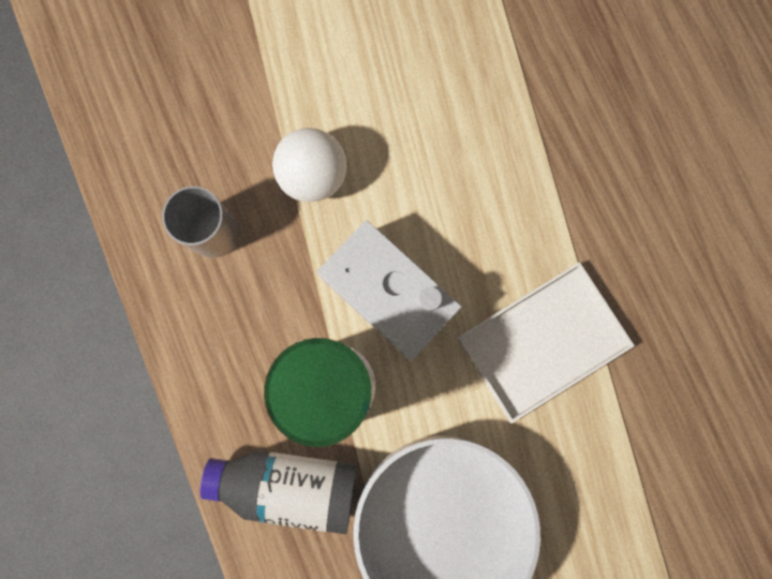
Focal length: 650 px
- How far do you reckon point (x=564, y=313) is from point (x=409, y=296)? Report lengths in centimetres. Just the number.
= 13.3
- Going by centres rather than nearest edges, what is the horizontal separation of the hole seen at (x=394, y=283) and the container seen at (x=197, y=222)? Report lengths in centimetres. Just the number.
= 15.4
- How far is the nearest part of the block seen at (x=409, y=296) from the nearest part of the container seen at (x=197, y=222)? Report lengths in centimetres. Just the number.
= 7.5
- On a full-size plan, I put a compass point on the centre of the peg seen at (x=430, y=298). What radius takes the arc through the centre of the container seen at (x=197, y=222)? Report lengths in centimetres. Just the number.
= 18.2
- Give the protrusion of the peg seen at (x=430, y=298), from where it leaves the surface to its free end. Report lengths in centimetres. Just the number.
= 1.4
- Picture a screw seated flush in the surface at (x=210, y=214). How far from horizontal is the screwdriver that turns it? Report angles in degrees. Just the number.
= 89
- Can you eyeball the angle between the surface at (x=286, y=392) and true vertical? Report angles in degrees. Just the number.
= 90
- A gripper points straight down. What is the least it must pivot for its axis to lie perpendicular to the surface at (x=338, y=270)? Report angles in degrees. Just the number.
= 0
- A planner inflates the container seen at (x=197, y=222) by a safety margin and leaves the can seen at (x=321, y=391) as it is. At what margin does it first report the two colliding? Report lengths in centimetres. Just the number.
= 10.3
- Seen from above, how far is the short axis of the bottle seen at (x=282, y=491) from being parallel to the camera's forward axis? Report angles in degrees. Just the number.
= 8
